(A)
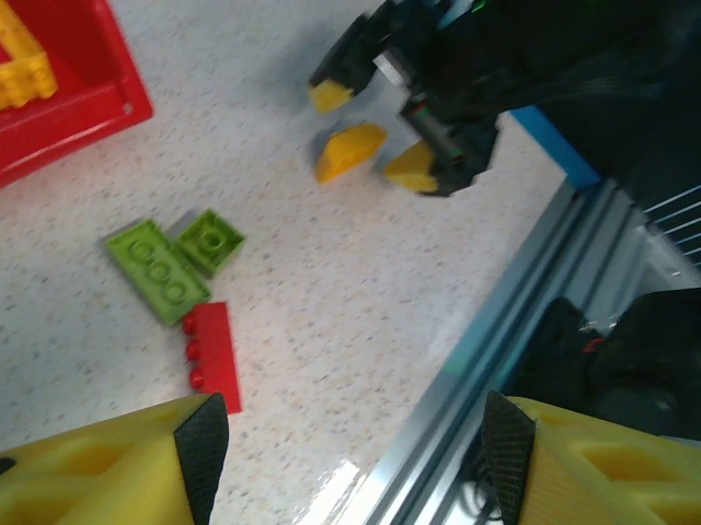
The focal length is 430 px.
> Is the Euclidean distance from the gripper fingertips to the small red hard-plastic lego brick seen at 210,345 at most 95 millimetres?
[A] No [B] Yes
[A]
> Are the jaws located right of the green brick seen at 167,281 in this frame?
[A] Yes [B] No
[A]
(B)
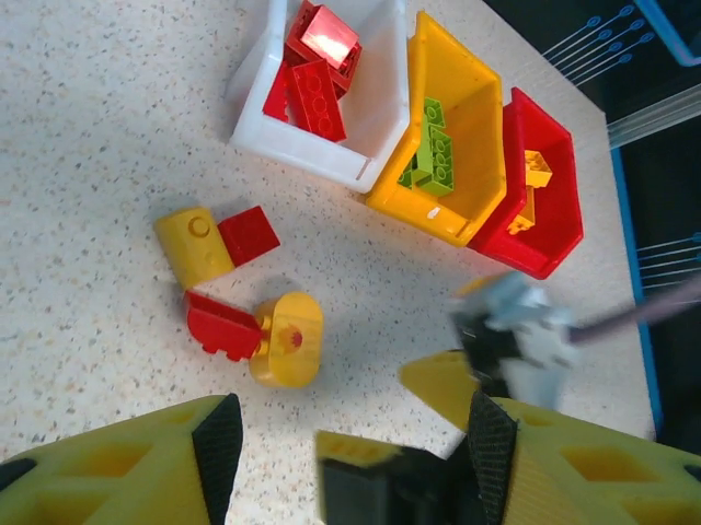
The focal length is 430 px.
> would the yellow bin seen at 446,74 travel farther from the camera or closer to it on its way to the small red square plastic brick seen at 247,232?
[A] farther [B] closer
[B]
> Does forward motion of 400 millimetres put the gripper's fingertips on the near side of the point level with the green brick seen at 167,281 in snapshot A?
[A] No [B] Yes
[A]
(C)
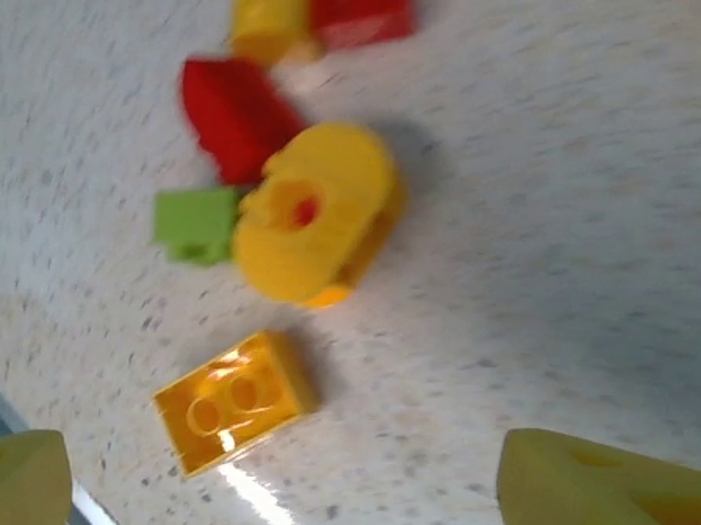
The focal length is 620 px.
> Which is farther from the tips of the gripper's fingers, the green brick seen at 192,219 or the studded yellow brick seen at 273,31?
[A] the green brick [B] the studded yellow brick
[B]
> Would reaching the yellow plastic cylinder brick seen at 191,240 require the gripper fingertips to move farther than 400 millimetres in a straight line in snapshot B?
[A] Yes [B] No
[B]
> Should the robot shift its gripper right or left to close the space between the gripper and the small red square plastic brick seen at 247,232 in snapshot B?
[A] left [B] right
[A]
